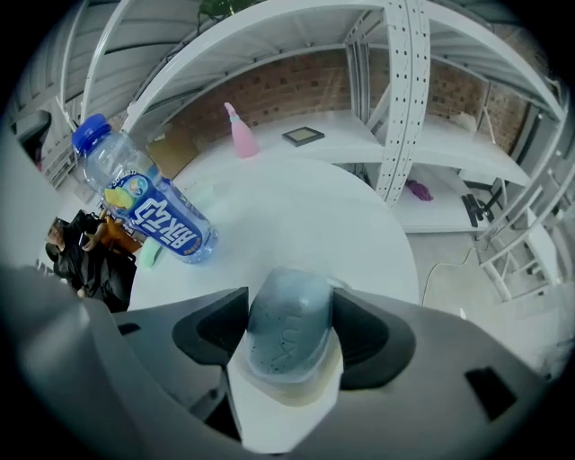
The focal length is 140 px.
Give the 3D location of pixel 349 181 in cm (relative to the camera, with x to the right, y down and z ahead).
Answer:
(9.4, -7.2, 19.9)

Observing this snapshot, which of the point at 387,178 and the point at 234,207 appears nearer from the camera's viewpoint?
the point at 234,207

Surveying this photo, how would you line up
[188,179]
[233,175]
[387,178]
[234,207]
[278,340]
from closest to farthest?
[278,340] < [234,207] < [233,175] < [387,178] < [188,179]

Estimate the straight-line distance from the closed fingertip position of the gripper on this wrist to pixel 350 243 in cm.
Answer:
9.0

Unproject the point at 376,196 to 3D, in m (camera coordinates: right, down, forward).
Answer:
(0.122, -0.042, 0.170)

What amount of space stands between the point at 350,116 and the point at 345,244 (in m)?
0.764

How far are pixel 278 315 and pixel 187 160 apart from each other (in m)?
1.076

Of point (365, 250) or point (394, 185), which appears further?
point (394, 185)

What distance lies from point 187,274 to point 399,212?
0.906 m

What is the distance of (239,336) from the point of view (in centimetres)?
7.3

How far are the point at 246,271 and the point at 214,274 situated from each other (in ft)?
0.160

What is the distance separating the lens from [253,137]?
0.447m

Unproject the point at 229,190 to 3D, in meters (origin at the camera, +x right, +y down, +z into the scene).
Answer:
(-0.126, -0.074, 0.267)

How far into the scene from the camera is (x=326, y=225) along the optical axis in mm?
164

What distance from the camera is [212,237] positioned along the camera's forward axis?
0.579 feet

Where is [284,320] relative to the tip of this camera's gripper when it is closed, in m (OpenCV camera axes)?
(0.004, 0.005, -0.032)

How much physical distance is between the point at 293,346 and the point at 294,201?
17.3cm

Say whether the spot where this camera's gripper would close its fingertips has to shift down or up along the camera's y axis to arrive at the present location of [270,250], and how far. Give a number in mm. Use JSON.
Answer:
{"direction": "up", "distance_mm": 24}

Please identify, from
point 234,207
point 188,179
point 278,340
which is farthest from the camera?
point 188,179

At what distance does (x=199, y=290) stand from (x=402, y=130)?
1.853ft

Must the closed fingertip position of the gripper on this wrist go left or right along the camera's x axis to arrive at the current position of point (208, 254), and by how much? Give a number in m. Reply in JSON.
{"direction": "left", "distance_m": 0.106}

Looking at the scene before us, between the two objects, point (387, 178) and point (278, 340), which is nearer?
point (278, 340)

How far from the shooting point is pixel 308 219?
0.575 ft

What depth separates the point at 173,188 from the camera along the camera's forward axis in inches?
4.93

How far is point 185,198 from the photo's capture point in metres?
0.146

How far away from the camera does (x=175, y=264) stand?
0.595ft

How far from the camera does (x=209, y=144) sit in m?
0.938
